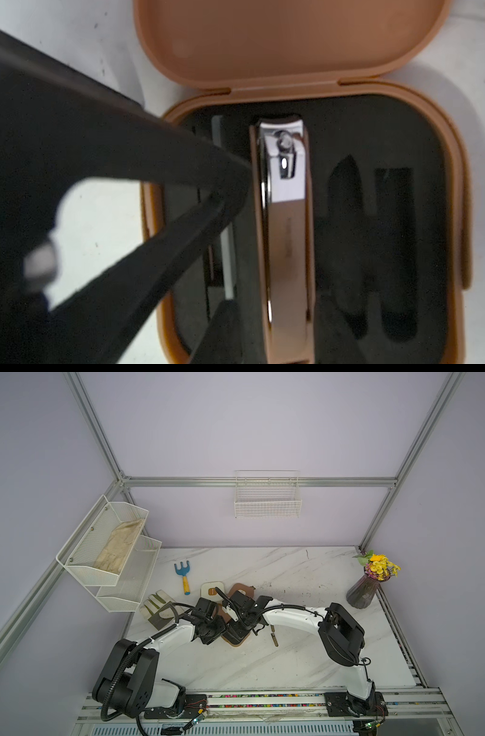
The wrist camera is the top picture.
Check whether the end effector's approach axis comes within 3 cm of the slim nail clipper located at [286, 231]. (yes/no)
=> yes
Checking alignment with the thin silver file located at [229, 250]: does the arm go left or right?
=> left
Quick one: lateral offset from the jaws to the orange-brown rounded-square hinged case located at [457, 231]? A rough figure will do.
=> 6 cm right
